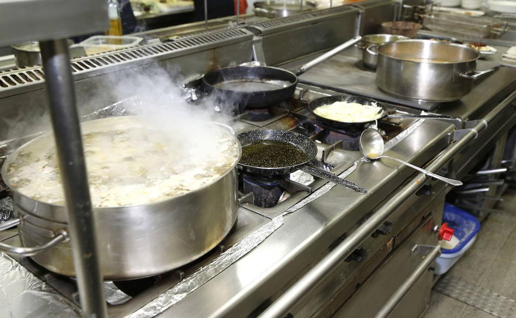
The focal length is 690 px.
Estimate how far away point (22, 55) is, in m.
1.905
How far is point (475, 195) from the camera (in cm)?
279.2
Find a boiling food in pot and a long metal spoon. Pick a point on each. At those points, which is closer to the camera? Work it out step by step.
Boiling food in pot: at (125, 163), depth ≈ 143.1 cm
Long metal spoon: at (377, 150), depth ≈ 180.7 cm
Comparison: 143.1 < 180.7
Answer: boiling food in pot
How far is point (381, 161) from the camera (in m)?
1.788
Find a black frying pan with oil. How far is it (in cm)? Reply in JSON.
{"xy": [261, 81], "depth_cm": 219.3}
